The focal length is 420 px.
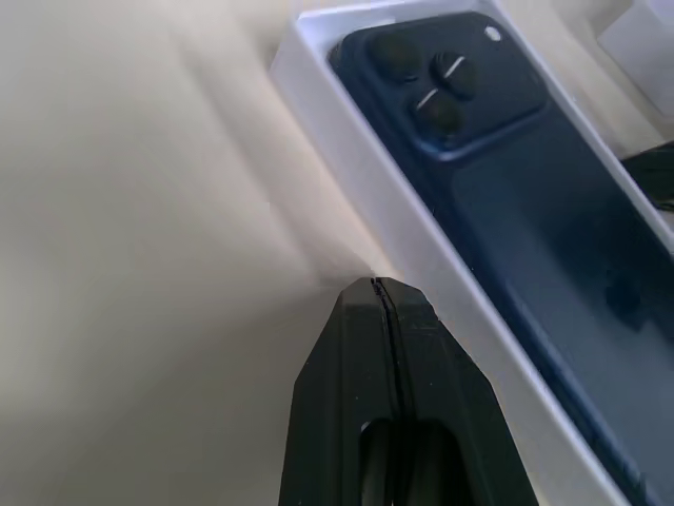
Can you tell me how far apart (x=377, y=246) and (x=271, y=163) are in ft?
0.12

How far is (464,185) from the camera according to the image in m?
0.10

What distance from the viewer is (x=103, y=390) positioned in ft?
0.25

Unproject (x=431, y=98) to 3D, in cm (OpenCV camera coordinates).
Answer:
(2.4, -4.1, 10.6)

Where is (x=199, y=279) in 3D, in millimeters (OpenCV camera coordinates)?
(-30, 5, 91)

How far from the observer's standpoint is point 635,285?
0.12 m

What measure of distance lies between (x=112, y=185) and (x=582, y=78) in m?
0.23

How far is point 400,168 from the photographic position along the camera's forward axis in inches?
3.96

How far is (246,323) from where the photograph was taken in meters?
0.09

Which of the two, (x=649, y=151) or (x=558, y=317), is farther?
(x=649, y=151)

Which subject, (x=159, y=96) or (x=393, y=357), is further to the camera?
(x=159, y=96)

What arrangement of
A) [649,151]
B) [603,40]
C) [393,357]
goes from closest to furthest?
[393,357] < [649,151] < [603,40]

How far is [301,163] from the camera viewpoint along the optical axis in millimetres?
114

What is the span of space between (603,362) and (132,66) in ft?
0.46

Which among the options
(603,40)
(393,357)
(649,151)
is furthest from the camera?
(603,40)

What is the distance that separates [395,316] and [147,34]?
10.2 cm

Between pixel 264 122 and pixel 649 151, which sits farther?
pixel 649 151

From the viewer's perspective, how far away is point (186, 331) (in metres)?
0.09

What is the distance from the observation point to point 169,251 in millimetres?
91

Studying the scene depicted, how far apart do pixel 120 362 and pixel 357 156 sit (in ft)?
0.23

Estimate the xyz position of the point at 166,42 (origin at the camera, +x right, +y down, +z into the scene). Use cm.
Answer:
(-4.7, -5.9, 11.3)

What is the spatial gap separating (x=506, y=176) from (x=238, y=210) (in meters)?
0.07

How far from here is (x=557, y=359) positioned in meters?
0.09
